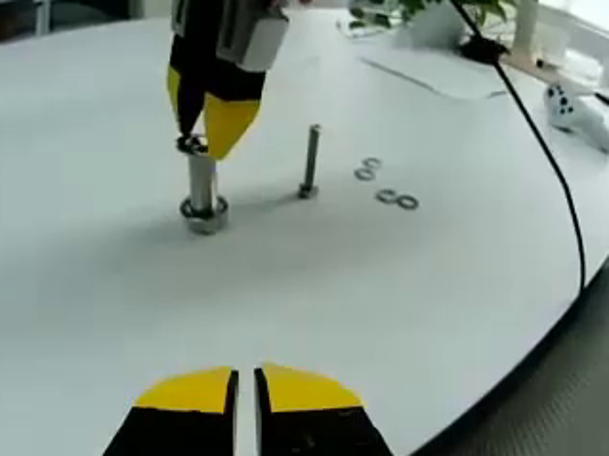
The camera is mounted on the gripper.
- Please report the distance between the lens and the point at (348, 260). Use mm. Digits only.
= 281
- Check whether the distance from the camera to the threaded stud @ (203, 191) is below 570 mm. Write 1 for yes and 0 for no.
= 1
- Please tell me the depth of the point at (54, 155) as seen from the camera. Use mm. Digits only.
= 353
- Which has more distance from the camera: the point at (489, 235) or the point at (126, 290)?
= point at (489, 235)
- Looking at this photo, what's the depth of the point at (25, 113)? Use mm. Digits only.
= 434
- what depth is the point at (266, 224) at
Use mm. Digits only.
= 304
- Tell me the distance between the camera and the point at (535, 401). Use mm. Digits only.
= 204
